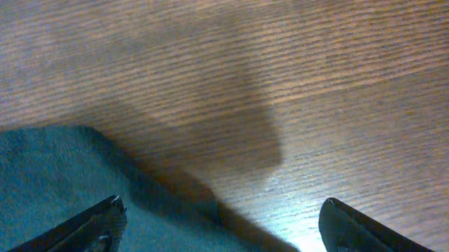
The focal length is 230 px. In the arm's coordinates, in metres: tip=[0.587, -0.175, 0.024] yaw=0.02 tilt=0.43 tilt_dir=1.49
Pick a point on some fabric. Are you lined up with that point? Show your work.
Fabric: at (66, 168)
Spot straight below the gripper: (219, 189)
Gap right in the picture ≈ -0.082 m
Gap up in the picture ≈ 0.011 m
Picture right, in the arm's axes = (cos(yaw), sin(yaw)) = (cos(0.02), sin(0.02)) = (1.000, 0.020)
Picture up, in the arm's axes = (-sin(yaw), cos(yaw)) = (-0.020, 1.000)
Move = gap right × picture right + gap up × picture up = -0.082 × (1.000, 0.020) + 0.011 × (-0.020, 1.000) = (-0.082, 0.009) m
Goal = tip + move = (0.587, -0.175) + (-0.082, 0.009) = (0.505, -0.166) m
Length of the move = √((-0.082)² + 0.009²) = 0.082 m
Lined up (within 0.02 m)? 0.082 ≥ 0.02, so no
